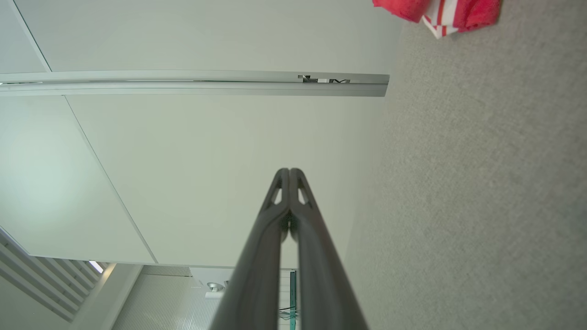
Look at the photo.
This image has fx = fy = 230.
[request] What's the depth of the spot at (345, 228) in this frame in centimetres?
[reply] 106.3 cm
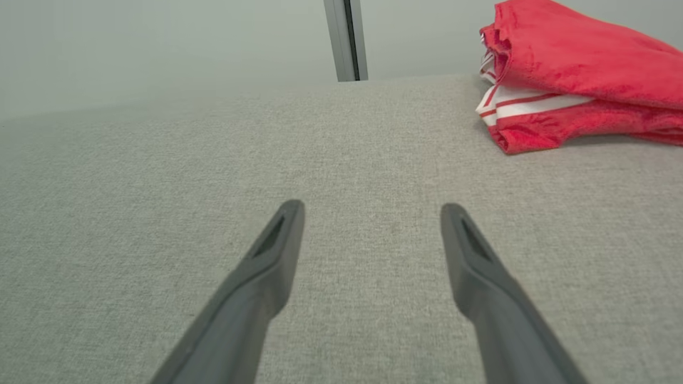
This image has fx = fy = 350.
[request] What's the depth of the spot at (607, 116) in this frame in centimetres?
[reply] 23.1 cm
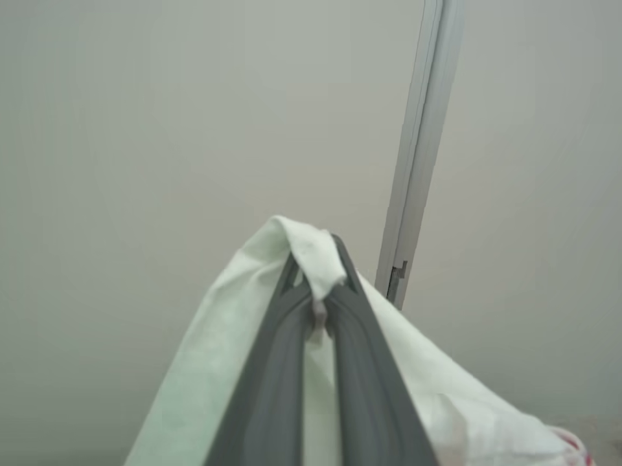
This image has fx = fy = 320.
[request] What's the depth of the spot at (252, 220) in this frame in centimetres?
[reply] 52.0 cm
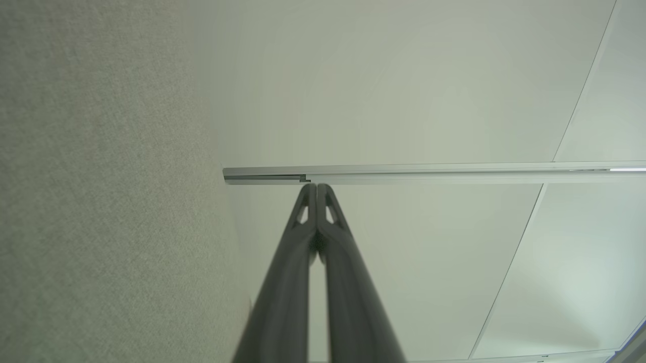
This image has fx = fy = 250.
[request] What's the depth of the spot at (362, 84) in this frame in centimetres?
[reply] 65.3 cm
